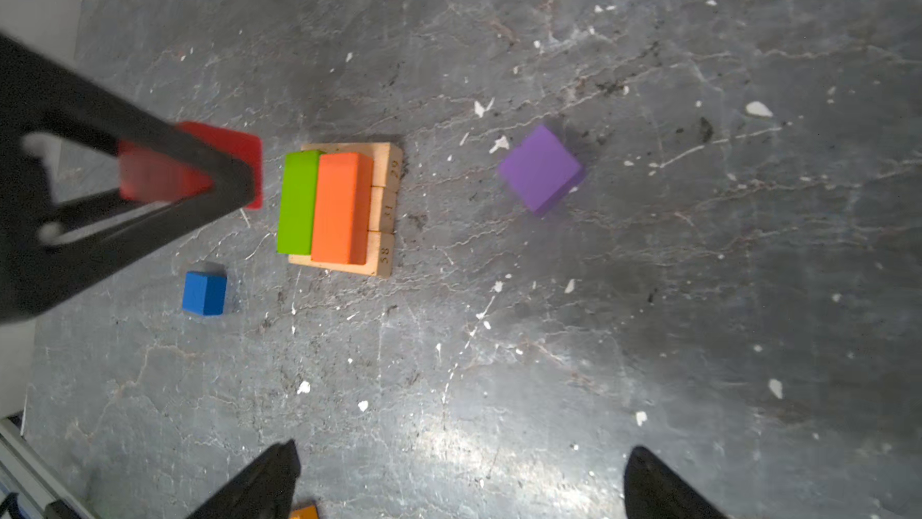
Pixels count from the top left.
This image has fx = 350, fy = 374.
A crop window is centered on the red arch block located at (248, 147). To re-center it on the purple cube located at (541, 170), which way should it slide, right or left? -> right
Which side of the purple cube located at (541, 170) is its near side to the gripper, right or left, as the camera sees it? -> left
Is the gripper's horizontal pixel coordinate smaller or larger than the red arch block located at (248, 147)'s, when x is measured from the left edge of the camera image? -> larger
